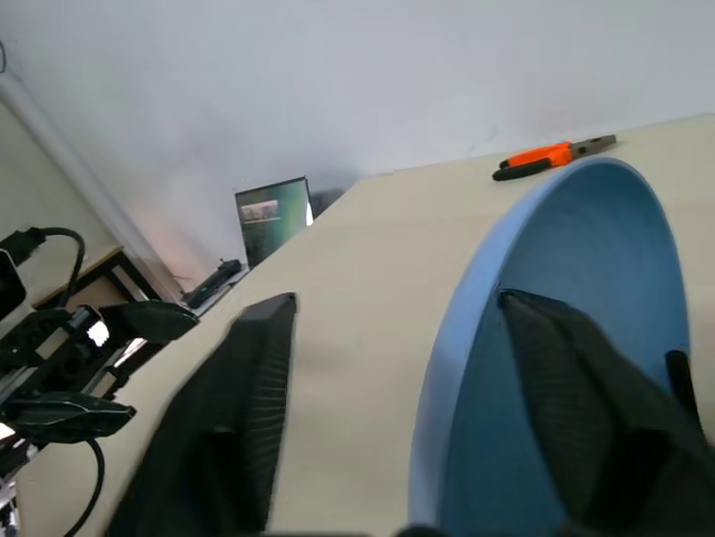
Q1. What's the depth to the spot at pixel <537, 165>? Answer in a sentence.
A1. From the lens, the spot at pixel <537, 165> is about 0.544 metres away.

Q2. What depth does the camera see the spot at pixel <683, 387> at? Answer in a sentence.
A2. The distance between the lens and the spot at pixel <683, 387> is 0.192 metres.

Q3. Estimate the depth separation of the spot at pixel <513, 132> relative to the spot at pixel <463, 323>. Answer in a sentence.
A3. The depth gap between the spot at pixel <463, 323> and the farther spot at pixel <513, 132> is 0.541 metres.

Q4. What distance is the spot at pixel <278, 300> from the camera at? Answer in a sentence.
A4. From the lens, the spot at pixel <278, 300> is about 0.098 metres away.

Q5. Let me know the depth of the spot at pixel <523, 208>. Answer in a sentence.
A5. From the viewpoint of this photo, the spot at pixel <523, 208> is 0.116 metres away.

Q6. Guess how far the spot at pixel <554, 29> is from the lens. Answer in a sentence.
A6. The spot at pixel <554, 29> lies at roughly 0.526 metres from the camera.

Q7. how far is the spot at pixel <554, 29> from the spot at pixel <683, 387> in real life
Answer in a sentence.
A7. Going straight from the spot at pixel <683, 387> to the spot at pixel <554, 29> covers 0.488 metres.

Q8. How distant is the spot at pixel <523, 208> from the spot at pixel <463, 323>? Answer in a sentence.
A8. The vector from the spot at pixel <463, 323> to the spot at pixel <523, 208> has a length of 0.039 metres.

